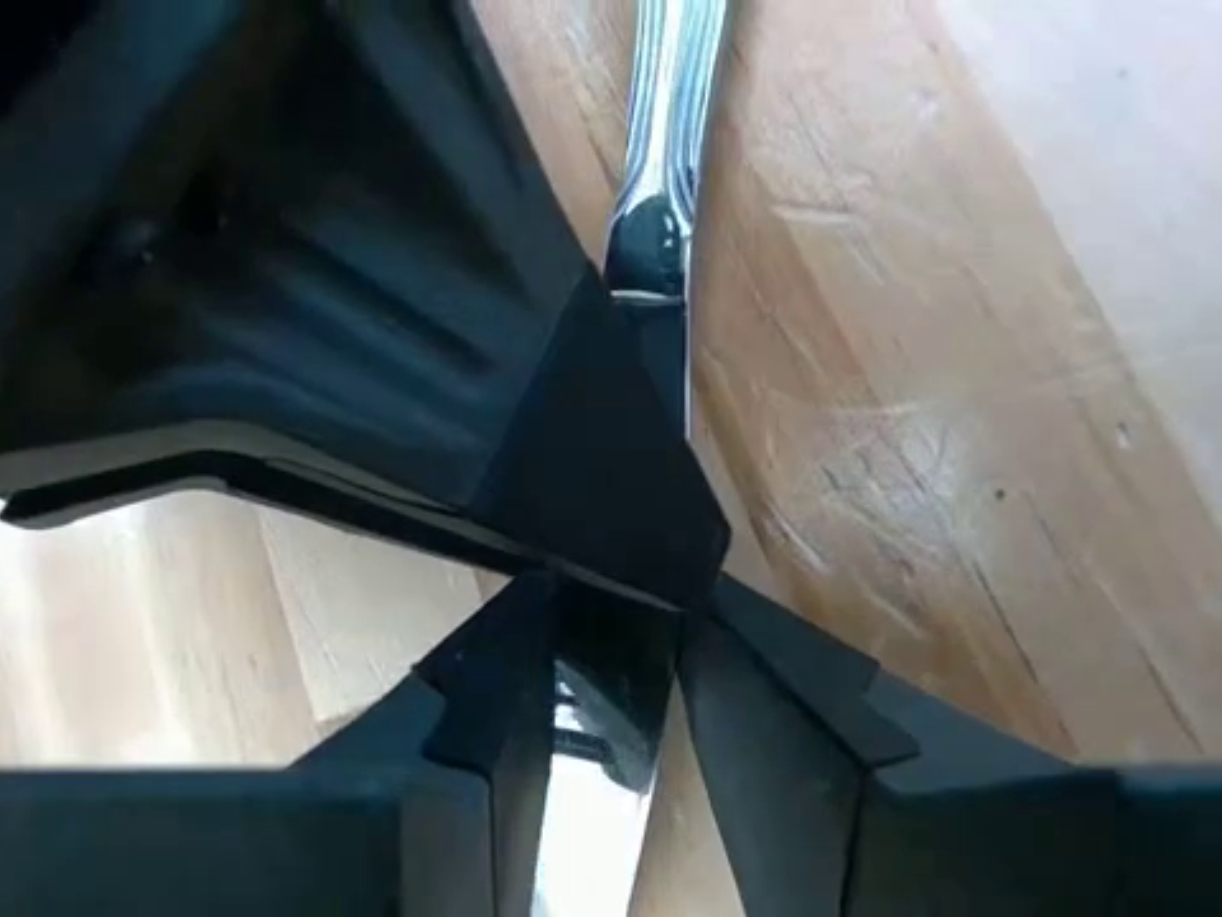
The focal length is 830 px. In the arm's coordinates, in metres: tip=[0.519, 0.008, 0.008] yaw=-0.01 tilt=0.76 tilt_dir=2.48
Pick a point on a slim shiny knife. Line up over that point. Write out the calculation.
Slim shiny knife: pixel (614, 671)
Where the gripper would land: (627, 611)
Offset right in the image ~ 0.003 m
Offset up in the image ~ -0.007 m
Image right, in the arm's axes = (cos(yaw), sin(yaw)) = (cos(-0.01), sin(-0.01)) = (1.000, -0.010)
Image up, in the arm's axes = (-sin(yaw), cos(yaw)) = (0.010, 1.000)
Move = offset right * image right + offset up * image up = 0.003 * (1.000, -0.010) + (-0.007) * (0.010, 1.000) = (0.003, -0.007) m
Goal = tip + move = (0.519, 0.008) + (0.003, -0.007) = (0.522, 0.001) m
Distance to move = sqrt(0.003**2 + (-0.007)**2) = 0.008 m
Lined up already (within 0.02 m)? 0.008 < 0.02, so yes
